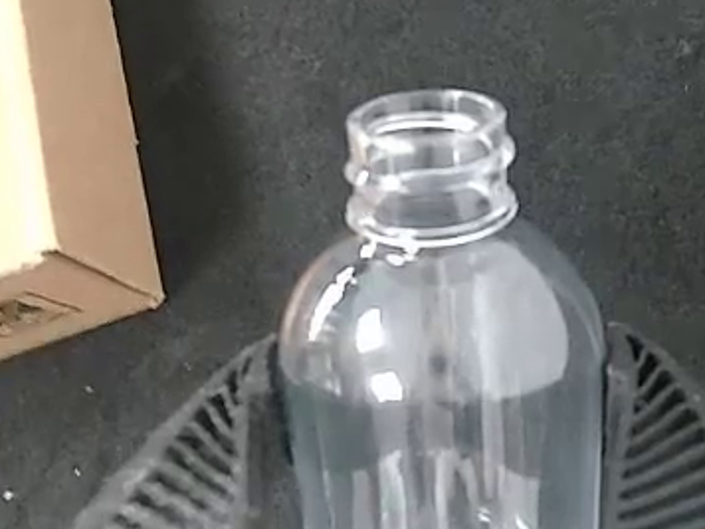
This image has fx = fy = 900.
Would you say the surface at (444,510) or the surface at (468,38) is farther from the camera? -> The surface at (468,38).
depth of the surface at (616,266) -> 21.9 centimetres.
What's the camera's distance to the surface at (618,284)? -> 21.7 centimetres.
